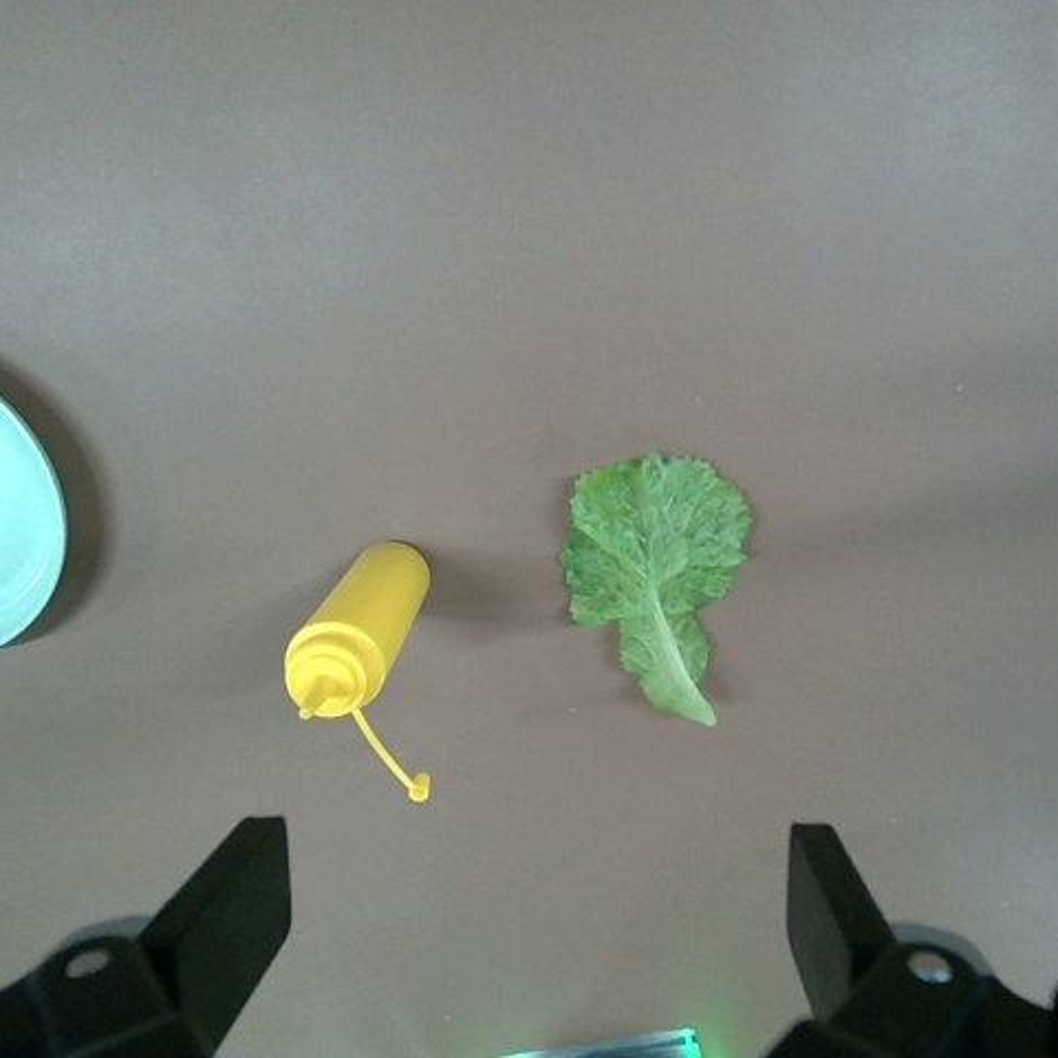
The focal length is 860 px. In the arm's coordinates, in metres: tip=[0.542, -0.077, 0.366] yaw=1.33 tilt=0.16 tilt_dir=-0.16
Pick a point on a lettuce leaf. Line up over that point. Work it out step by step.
Lettuce leaf: pixel (653, 563)
Where the gripper would land: (569, 468)
Gap right in the image ≈ 0.049 m
Gap up in the image ≈ -0.054 m
Image right, in the arm's axes = (cos(yaw), sin(yaw)) = (cos(1.33), sin(1.33)) = (0.238, 0.971)
Image up, in the arm's axes = (-sin(yaw), cos(yaw)) = (-0.971, 0.238)
Move = gap right × image right + gap up × image up = 0.049 × (0.238, 0.971) + (-0.054) × (-0.971, 0.238) = (0.064, 0.035) m
New position = tip + move = (0.542, -0.077) + (0.064, 0.035) = (0.606, -0.042) m
Distance to move = √(0.064² + 0.035²) = 0.073 m
Already lined up (within 0.02 m)? 0.073 ≥ 0.02, so no
